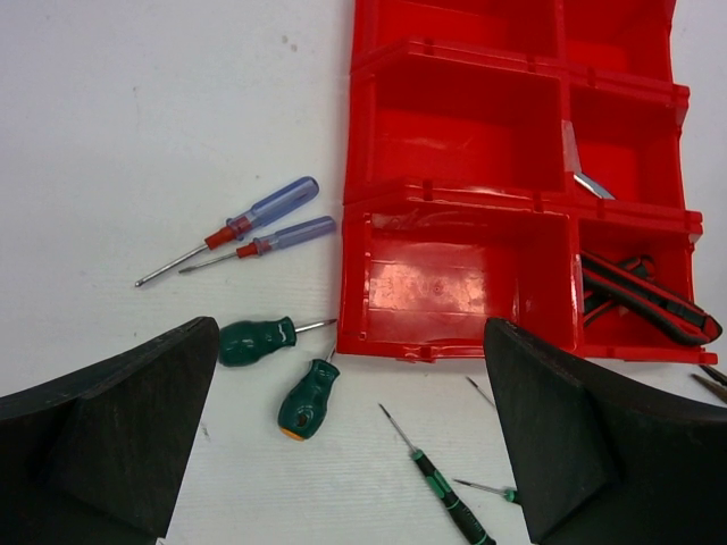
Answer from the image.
Would a 70 millimeters forward shift leave the gripper's fingertips short of the slim screwdriver seen at (x=311, y=229)? Yes
Hey, are your fingertips off to the right of the slim screwdriver seen at (x=311, y=229)? Yes
Would the round green knob-handled screwdriver seen at (x=245, y=341) need to travel left to come in line with the gripper, which stays still? No
Does 100 millimeters of forward motion overshoot the round green knob-handled screwdriver seen at (x=245, y=341), in terms of where the gripper's fingertips end up? Yes
To get the slim screwdriver seen at (x=311, y=229) to the round green knob-handled screwdriver seen at (x=245, y=341), which way does it have to go in the frame: down or up? Down
